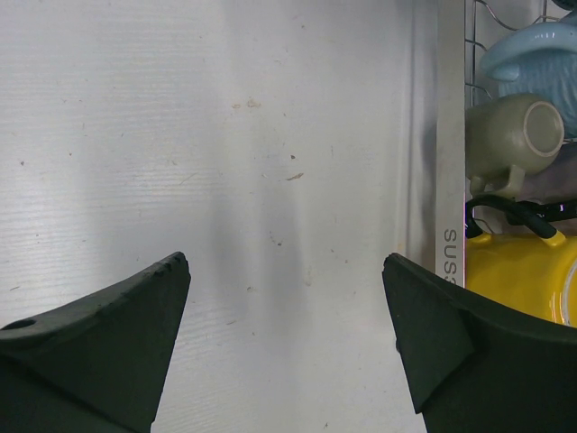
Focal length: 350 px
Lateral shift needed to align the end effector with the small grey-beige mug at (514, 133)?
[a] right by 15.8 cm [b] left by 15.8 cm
[a] right by 15.8 cm
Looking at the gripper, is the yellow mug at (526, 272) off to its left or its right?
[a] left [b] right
[b] right
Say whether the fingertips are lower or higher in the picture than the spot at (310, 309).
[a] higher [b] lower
[a] higher
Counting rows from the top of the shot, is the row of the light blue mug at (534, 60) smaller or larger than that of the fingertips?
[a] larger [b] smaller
[b] smaller
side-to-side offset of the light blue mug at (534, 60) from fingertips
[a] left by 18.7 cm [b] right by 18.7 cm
[b] right by 18.7 cm
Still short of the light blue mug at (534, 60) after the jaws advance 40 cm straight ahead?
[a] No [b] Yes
[a] No
